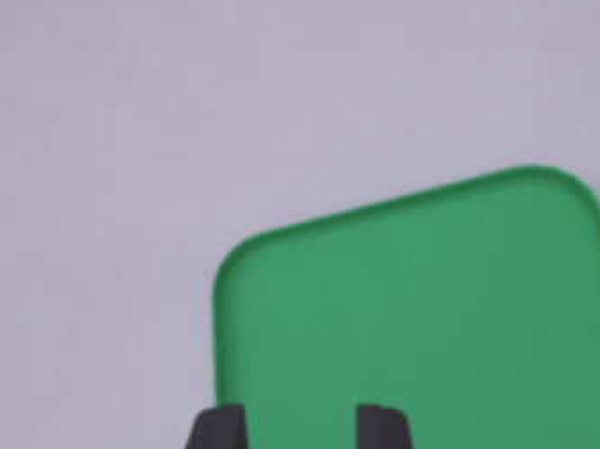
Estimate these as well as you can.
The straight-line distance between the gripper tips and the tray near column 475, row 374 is 24.4cm.
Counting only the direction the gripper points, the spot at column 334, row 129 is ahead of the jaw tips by 36.5cm.
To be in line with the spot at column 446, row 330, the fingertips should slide 9.4cm to the right.
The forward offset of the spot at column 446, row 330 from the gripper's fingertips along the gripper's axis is 20.2cm.
